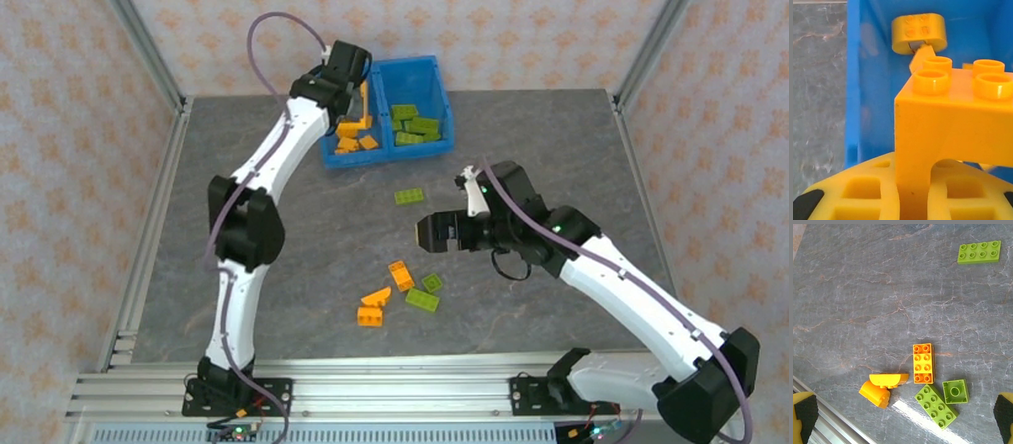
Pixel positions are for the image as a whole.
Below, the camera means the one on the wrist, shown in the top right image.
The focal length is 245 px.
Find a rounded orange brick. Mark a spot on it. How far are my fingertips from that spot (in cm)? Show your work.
Where the fingertips would meet: at (913, 164), depth ≈ 9.4 cm
Rounded orange brick: at (917, 34), depth ≈ 26.5 cm
Forward = object depth - fingertip depth = 26.5 - 9.4 = 17.1 cm
Right of the fingertips ≈ 0.7 cm
Down from the fingertips ≈ -7.8 cm
Total distance = √(forward² + right² + down²) = √(17.1² + 0.7² + (-7.8)²) = 18.8 cm
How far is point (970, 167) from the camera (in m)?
0.076
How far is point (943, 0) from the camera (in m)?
0.269
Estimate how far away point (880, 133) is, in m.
0.220
